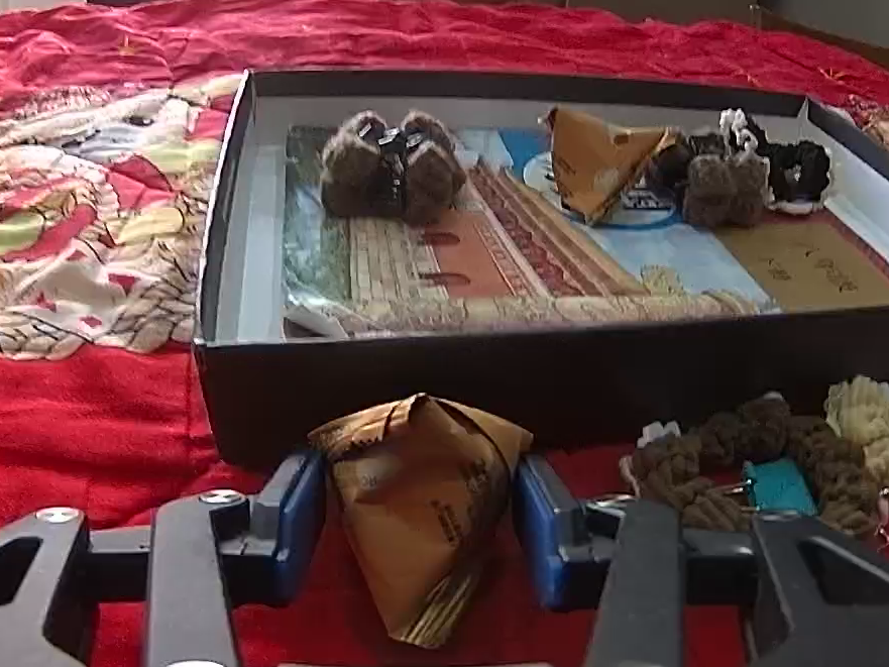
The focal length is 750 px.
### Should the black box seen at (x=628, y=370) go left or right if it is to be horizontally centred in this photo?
Left

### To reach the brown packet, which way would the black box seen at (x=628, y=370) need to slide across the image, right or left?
Left

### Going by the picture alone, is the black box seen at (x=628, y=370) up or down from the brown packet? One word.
Up

